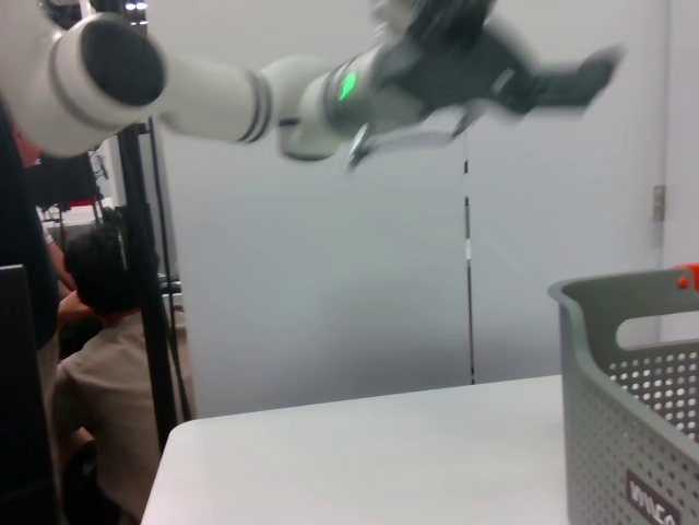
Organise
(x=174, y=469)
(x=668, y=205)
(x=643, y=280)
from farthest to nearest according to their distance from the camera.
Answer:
(x=668, y=205) > (x=174, y=469) > (x=643, y=280)

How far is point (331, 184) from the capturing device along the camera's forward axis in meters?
0.857

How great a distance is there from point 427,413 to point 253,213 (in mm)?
337

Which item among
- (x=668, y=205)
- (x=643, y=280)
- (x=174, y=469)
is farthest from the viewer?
(x=668, y=205)

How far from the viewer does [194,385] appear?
0.910 m

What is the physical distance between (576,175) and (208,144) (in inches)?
18.52

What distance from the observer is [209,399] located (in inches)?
36.09

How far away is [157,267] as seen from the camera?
3.627 ft

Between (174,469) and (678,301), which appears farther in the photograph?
(174,469)

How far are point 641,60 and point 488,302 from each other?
353 millimetres

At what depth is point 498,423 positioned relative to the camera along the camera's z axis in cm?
72.1

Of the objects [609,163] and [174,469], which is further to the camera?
[609,163]

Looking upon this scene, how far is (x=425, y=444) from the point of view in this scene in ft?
2.253

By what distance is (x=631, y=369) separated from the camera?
55.7cm

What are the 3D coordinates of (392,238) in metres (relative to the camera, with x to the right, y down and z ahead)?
(0.048, -0.035, 0.878)

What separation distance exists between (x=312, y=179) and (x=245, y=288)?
0.561 feet

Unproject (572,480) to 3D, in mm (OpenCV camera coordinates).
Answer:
(163, 162, 504)

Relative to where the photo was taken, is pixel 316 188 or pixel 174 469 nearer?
pixel 174 469

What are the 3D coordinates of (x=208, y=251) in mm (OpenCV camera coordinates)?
(-195, -19, 873)

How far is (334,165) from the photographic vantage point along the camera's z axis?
2.792 feet

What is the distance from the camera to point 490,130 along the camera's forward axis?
84.1 centimetres

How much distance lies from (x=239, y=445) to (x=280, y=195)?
321 mm

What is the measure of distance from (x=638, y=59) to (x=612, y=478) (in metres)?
0.570
